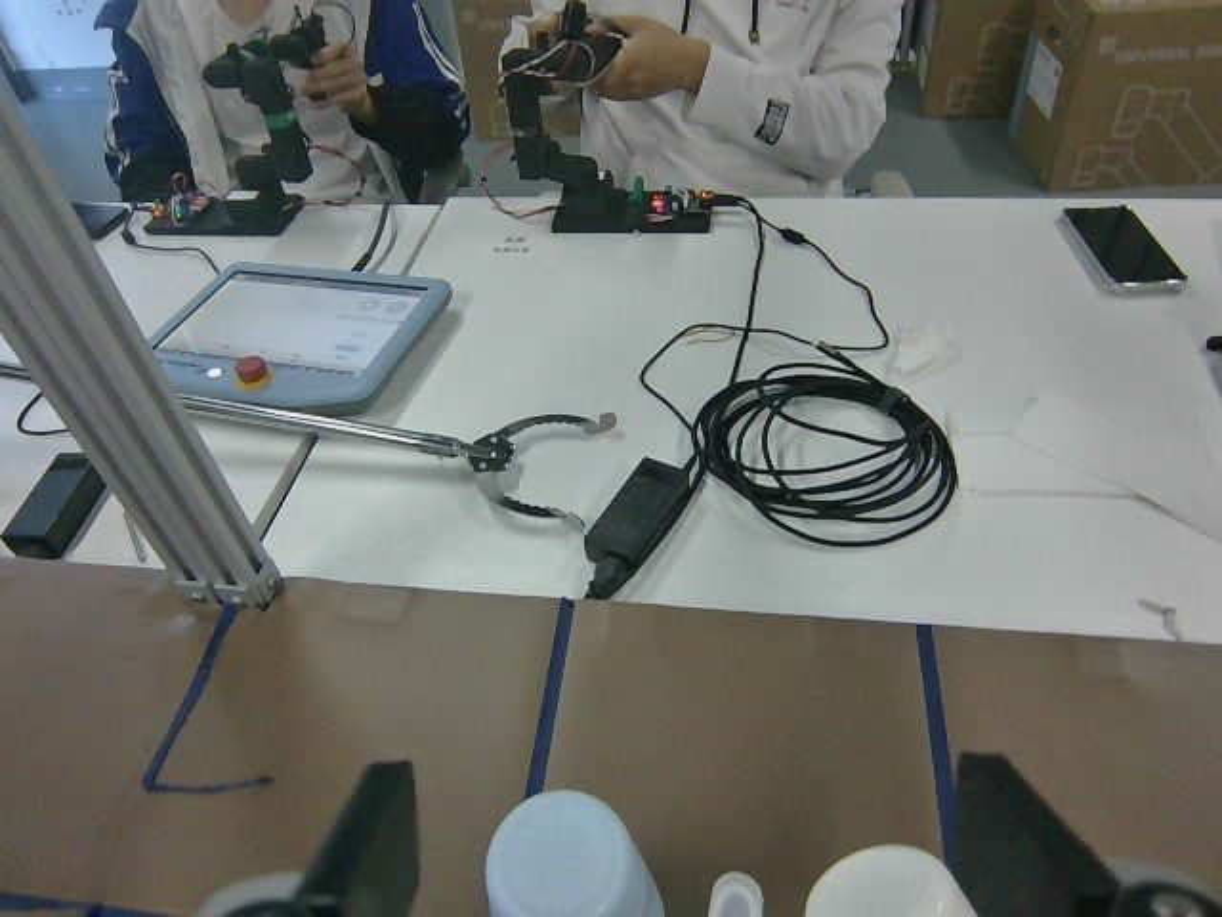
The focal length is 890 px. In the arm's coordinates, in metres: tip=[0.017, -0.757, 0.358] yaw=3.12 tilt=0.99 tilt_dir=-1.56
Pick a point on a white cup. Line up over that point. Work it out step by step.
White cup: at (562, 851)
Spot straight below the gripper: below the image
Gap right in the image ≈ -0.046 m
Gap up in the image ≈ 0.078 m
Image right, in the arm's axes = (cos(yaw), sin(yaw)) = (cos(3.12), sin(3.12)) = (-1.000, 0.022)
Image up, in the arm's axes = (-sin(yaw), cos(yaw)) = (-0.022, -1.000)
Move = gap right * image right + gap up * image up = -0.046 * (-1.000, 0.022) + 0.078 * (-0.022, -1.000) = (0.044, -0.079) m
New position = tip + move = (0.017, -0.757) + (0.044, -0.079) = (0.061, -0.836) m
Length of the move = sqrt(0.044^2 + (-0.079)^2) = 0.090 m
Lined up already (within 0.02 m)? 0.090 >= 0.02, so no
